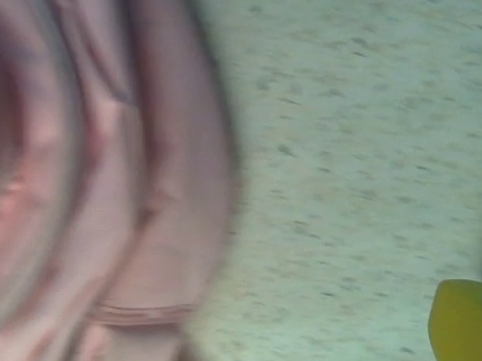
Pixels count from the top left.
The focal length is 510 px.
Prompt: Is the gap between the fingertips and the backpack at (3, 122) smaller than 90 mm? Return JSON.
Response: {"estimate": false}

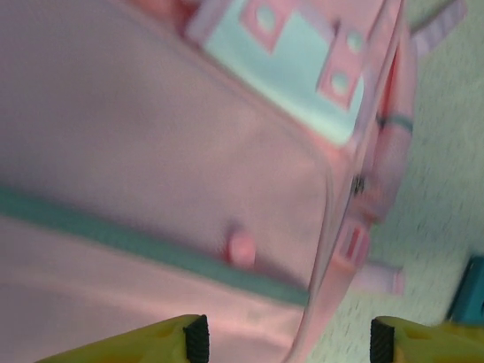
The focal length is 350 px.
Prompt: Is the gap between the fingertips and the pink strap at (431, 34) smaller than 300 mm? Return JSON.
Response: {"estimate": false}

